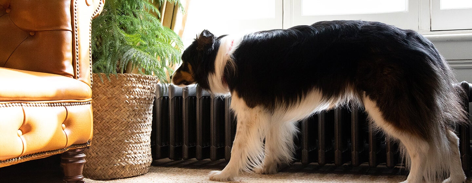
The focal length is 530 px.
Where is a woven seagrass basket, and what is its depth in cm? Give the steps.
Position in the image: (120, 126)
Opposite edges: (112, 177), (128, 74)
Size in pixels = √((128 − 112)² + (177 − 74)²) = 104 px
True size ≈ 34.0 cm
Depth = focal length × true size / size in pixels = 530 × 34.0 / 104 = 173.3 cm
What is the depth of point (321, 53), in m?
1.614
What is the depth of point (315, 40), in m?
1.629
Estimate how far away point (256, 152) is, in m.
1.736
